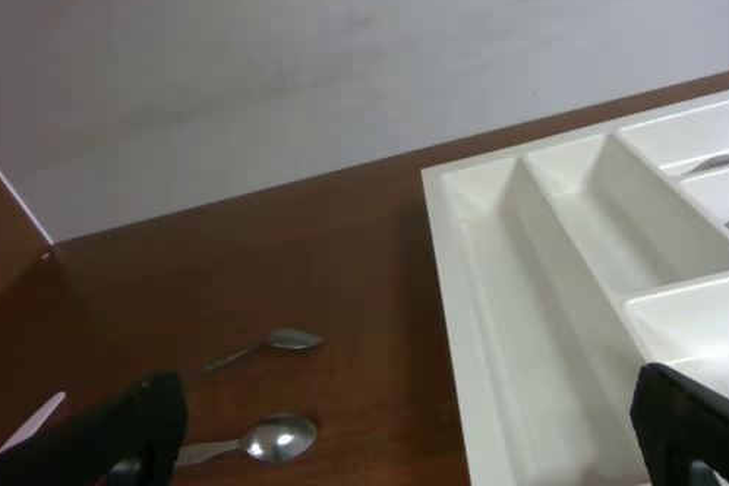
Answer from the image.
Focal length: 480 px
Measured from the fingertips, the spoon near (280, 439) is 0.226 metres away.
